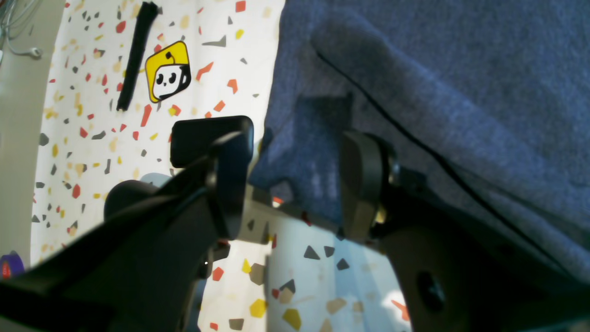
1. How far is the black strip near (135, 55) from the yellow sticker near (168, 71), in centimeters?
4.5
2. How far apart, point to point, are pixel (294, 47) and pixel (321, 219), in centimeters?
11.8
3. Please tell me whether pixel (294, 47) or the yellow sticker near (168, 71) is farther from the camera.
yellow sticker near (168, 71)
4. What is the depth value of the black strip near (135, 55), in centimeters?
22.8
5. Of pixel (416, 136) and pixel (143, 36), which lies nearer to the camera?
pixel (416, 136)
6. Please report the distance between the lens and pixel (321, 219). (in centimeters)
15.6
